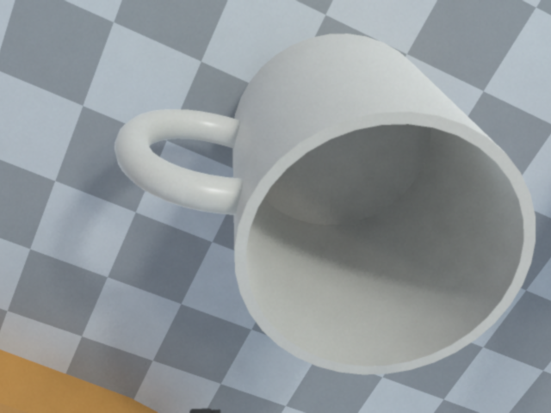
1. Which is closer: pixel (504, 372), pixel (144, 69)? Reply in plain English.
The closer one is pixel (144, 69).
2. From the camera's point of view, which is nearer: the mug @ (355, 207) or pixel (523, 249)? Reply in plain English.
Pixel (523, 249) is closest.
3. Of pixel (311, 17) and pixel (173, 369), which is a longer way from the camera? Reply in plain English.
The more distant is pixel (173, 369).
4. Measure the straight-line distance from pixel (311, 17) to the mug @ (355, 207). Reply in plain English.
Estimated: 7.5 centimetres.
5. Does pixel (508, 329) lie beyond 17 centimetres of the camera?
yes
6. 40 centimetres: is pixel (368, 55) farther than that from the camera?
no
